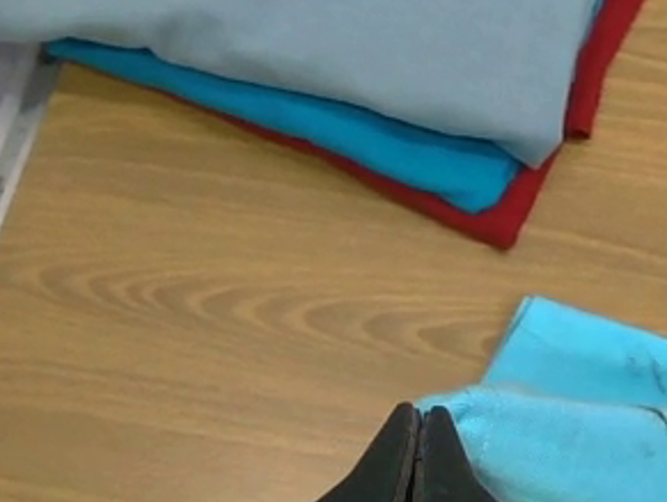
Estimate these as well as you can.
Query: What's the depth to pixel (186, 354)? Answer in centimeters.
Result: 38.8 cm
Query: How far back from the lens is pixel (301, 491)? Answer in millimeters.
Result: 359 mm
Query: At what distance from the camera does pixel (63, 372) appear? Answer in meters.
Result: 0.390 m
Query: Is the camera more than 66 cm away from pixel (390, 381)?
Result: no
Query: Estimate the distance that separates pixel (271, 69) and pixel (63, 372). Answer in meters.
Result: 0.153 m
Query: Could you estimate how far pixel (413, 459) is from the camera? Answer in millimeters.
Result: 116 mm
